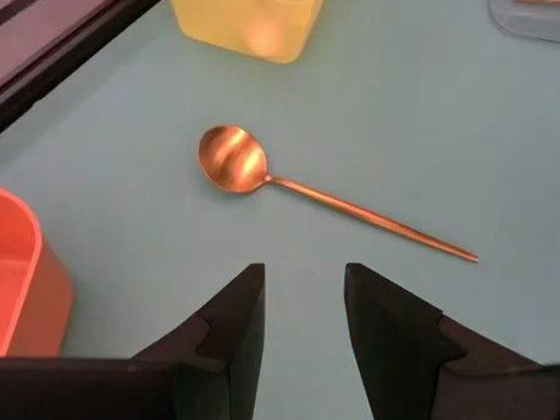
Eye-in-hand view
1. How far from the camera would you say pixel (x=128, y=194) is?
It's 0.275 meters away.
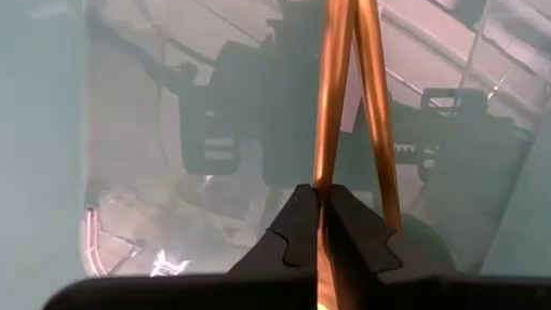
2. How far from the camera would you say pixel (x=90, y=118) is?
It's 0.121 meters away.
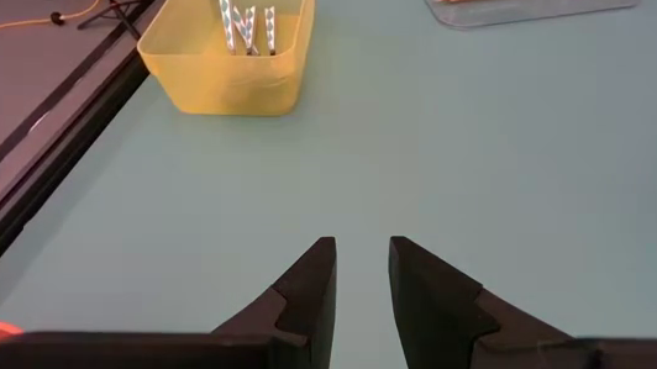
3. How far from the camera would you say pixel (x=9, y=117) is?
It's 1.719 meters away.
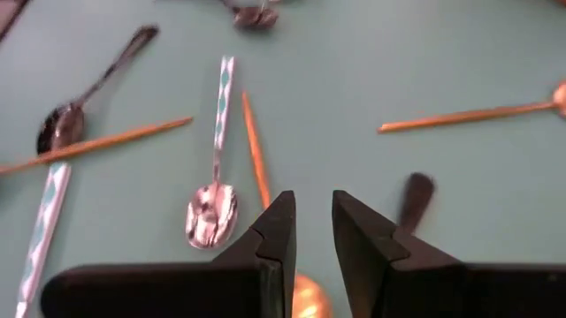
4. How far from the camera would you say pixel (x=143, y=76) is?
It's 0.276 meters away.
